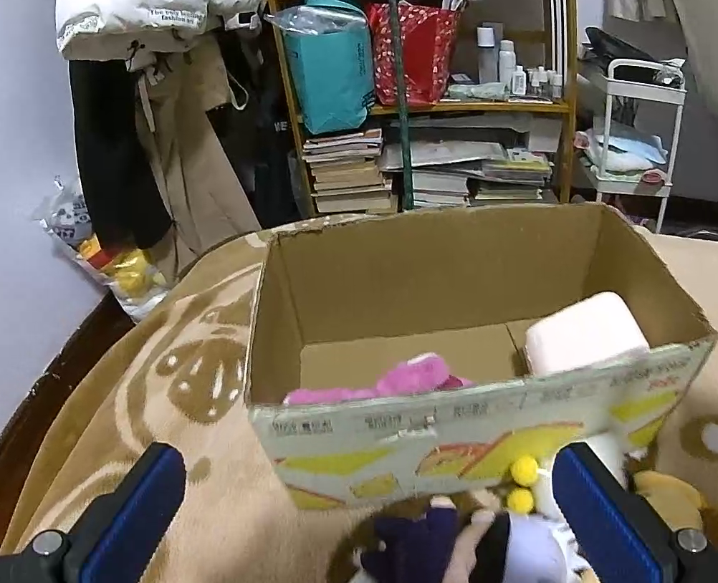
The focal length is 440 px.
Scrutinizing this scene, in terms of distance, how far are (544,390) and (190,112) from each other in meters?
0.988

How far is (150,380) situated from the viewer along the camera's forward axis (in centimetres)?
37.4

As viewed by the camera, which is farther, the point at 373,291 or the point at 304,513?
the point at 373,291

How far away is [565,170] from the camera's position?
1005 mm

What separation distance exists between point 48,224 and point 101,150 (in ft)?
0.737

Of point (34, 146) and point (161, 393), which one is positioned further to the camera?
point (34, 146)

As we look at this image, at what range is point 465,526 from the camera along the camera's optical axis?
22.4cm

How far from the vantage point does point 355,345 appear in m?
0.342

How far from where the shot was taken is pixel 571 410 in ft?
0.628

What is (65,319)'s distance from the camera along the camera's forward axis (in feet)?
3.273

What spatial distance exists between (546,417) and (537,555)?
0.225ft

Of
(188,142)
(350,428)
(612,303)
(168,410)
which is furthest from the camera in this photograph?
(188,142)

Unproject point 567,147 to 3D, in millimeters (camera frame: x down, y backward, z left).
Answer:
(-362, -962, -509)

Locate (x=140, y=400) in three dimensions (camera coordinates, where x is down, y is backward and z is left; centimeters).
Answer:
(9.5, -35.5, 19.7)

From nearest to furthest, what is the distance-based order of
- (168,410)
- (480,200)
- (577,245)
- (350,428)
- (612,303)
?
(350,428), (612,303), (577,245), (168,410), (480,200)

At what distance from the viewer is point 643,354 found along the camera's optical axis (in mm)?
172

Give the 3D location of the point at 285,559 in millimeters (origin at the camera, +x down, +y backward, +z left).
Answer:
(156, -222, 44)

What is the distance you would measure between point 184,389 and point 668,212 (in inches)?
60.04

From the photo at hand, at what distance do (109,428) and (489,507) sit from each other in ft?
1.038

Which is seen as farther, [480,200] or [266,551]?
[480,200]

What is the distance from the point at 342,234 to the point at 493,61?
91.7 centimetres

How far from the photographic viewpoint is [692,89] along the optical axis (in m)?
0.957

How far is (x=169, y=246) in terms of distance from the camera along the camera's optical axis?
102.3 cm
